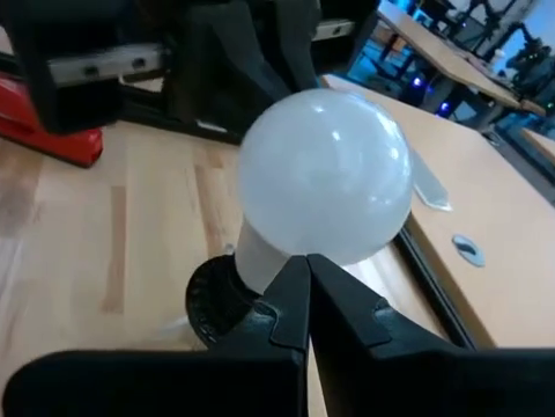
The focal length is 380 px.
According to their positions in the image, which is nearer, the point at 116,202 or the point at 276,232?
the point at 276,232

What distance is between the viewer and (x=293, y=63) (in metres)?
0.172

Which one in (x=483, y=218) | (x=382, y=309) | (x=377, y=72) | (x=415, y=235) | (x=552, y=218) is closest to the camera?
(x=382, y=309)

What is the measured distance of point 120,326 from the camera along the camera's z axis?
34.6 centimetres

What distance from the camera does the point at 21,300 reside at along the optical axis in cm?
32.4

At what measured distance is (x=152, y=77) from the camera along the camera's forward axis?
180 mm

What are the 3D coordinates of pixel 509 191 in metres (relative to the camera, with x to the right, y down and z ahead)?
(0.675, -0.049, 1.084)

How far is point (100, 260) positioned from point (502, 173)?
1217mm

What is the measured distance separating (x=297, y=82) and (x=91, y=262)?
0.305m

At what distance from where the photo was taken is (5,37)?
0.564m

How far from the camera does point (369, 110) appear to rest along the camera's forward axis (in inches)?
4.87

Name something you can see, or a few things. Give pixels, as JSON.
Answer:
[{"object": "black socket", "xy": [215, 304]}]

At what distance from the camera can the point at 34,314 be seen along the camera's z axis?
32.1cm

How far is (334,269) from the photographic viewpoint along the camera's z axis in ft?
0.307

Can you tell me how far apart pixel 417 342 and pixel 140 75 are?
16.5 cm

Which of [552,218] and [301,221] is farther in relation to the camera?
[552,218]

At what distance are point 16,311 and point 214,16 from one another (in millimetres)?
302

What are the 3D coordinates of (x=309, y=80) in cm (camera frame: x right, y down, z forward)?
(1.5, -5.9, 17.3)
